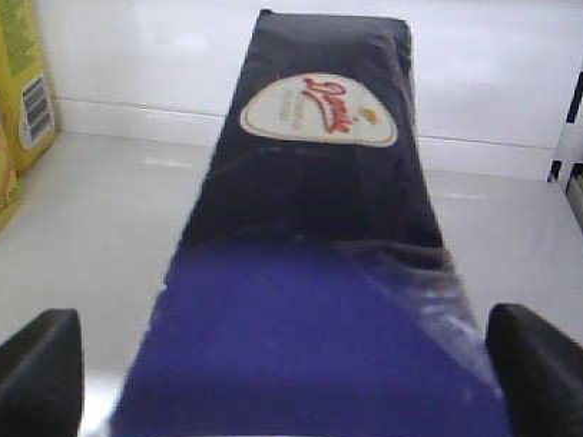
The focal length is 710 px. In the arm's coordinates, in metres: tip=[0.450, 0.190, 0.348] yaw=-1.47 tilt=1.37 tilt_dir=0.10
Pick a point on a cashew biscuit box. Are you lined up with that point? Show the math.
Cashew biscuit box: pixel (310, 404)
Where the gripper would land, going straight down: (285, 359)
Gap right in the picture ~ 0.000 m
Gap up in the picture ~ -0.038 m
Picture right, in the arm's axes = (cos(yaw), sin(yaw)) = (cos(-1.47), sin(-1.47)) = (0.101, -0.995)
Picture up, in the arm's axes = (-sin(yaw), cos(yaw)) = (0.995, 0.101)
Move = gap right * picture right + gap up * picture up = 0.000 * (0.101, -0.995) + (-0.038) * (0.995, 0.101) = (-0.038, -0.004) m
Target = tip + move = (0.450, 0.190) + (-0.038, -0.004) = (0.412, 0.186) m
Length of the move = sqrt((-0.038)**2 + (-0.004)**2) = 0.038 m
Lined up (within 0.02 m)? 0.038 >= 0.02, so no
